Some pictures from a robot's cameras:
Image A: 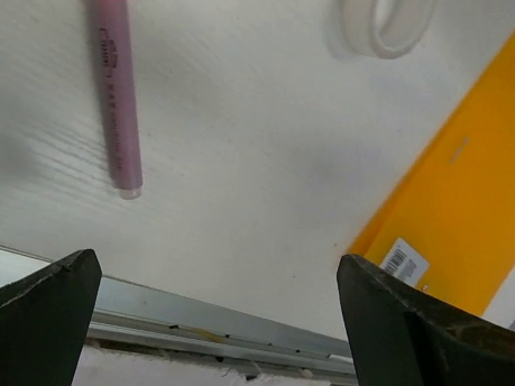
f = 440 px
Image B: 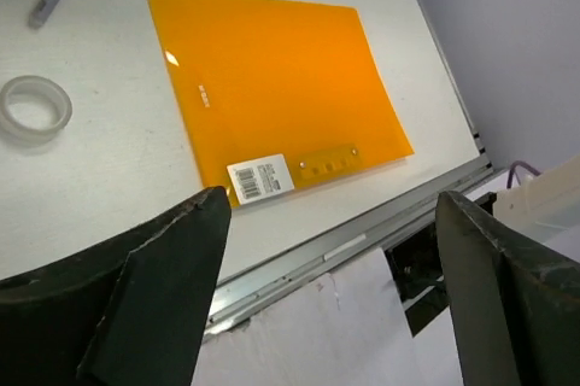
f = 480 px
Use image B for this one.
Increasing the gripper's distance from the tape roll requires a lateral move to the right.
